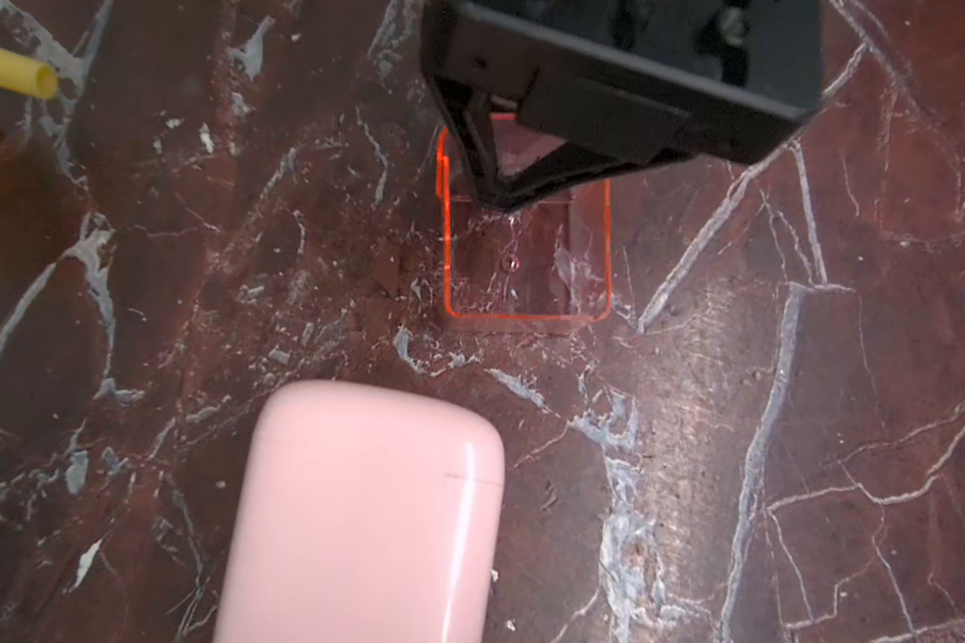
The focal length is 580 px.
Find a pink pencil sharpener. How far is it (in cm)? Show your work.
Position in the image: (357, 579)
Opposite edges: (225, 580), (483, 620)
Size in pixels = sqrt((483 - 225)**2 + (620 - 580)**2) = 261 px
Physical size ~ 5.2 cm
Distance from the camera = focal length * physical size / size in pixels = 580 * 5.2 / 261 = 11.6 cm
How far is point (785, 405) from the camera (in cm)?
19.8
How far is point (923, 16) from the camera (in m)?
0.23
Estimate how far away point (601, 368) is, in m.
0.20
